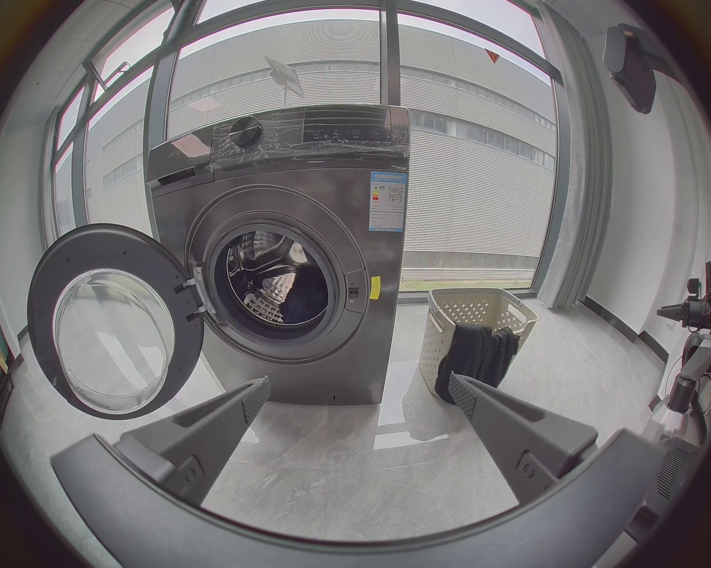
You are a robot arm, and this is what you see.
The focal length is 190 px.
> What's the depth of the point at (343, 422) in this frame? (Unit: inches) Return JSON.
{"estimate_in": 22.1}
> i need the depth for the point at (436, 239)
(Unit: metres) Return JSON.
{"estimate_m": 1.179}
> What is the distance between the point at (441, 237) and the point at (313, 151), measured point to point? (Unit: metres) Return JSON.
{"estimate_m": 1.097}
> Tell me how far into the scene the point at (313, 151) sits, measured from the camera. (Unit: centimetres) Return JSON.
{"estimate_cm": 28.4}
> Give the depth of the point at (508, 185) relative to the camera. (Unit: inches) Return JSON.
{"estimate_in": 40.1}
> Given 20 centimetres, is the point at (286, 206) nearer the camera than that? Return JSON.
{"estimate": false}
